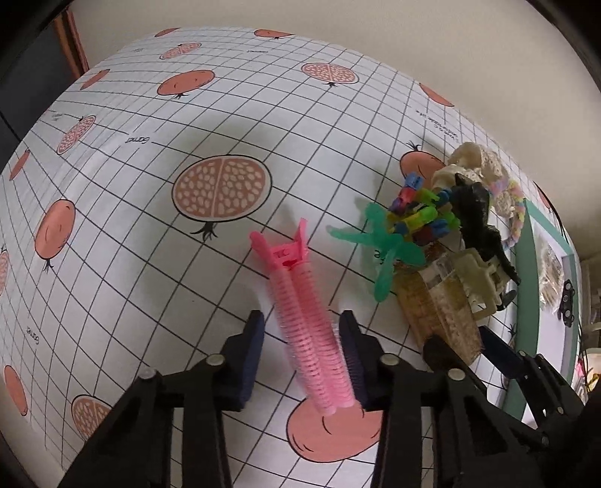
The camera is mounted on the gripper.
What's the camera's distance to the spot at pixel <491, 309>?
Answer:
The spot at pixel <491, 309> appears at a camera distance of 11.7 centimetres.
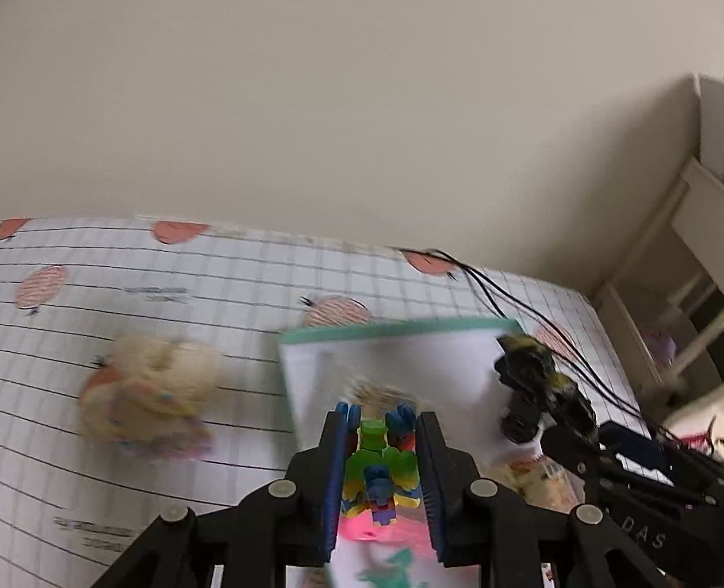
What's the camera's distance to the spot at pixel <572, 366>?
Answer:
The spot at pixel <572, 366> appears at a camera distance of 34.7 centimetres.
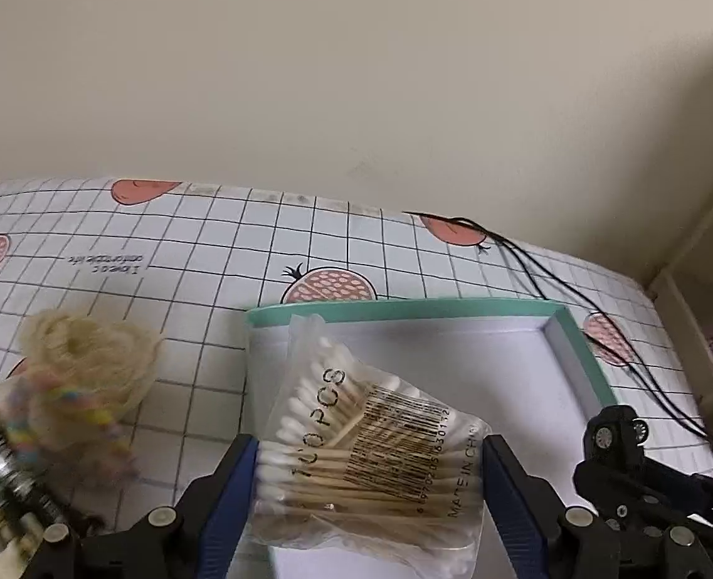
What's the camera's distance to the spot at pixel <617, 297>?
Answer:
The spot at pixel <617, 297> appears at a camera distance of 35.2 centimetres.
